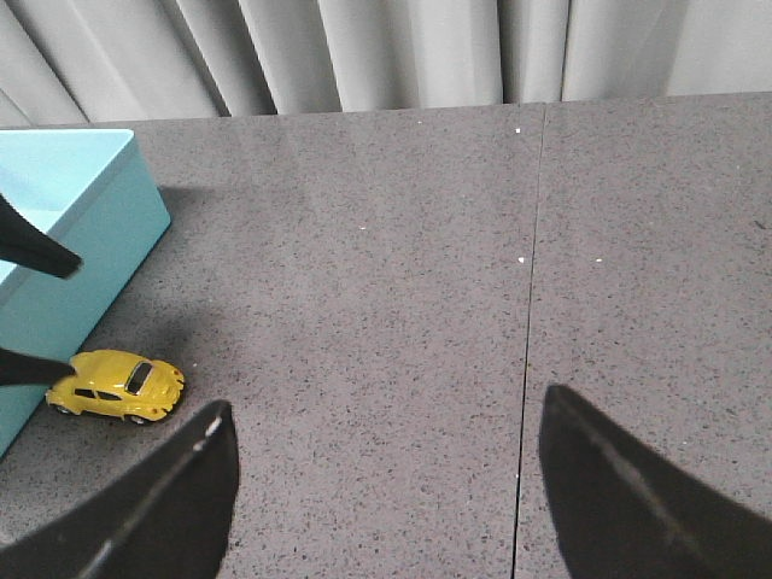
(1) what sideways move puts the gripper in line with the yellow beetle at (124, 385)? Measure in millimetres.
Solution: 186 millimetres left.
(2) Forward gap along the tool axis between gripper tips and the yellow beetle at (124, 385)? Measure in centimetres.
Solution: About 26.8 centimetres along the axis.
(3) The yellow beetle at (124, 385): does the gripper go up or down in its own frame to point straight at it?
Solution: Move the gripper down.
